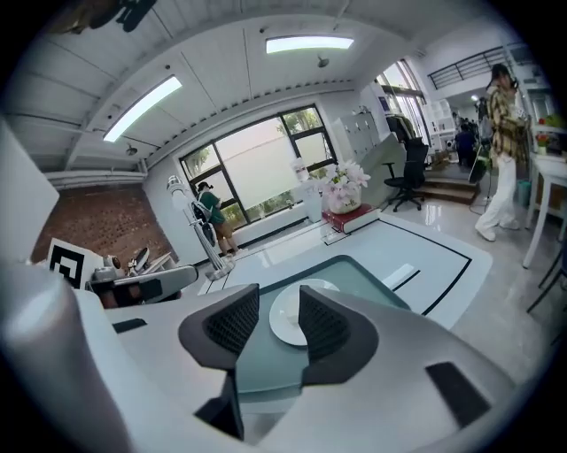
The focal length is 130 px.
Input: The surface at (310,125) — depth? (Unit: cm)
Output: 278 cm.
Input: Need the closer of the surface at (298,147) and the plate to the camera.
Output: The plate.
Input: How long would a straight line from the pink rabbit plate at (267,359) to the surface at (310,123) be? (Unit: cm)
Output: Not visible.
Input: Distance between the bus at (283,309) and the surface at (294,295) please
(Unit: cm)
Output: Bus not found.
Input: does the camera sit more than 500 cm from the surface at (209,202)
Output: No.
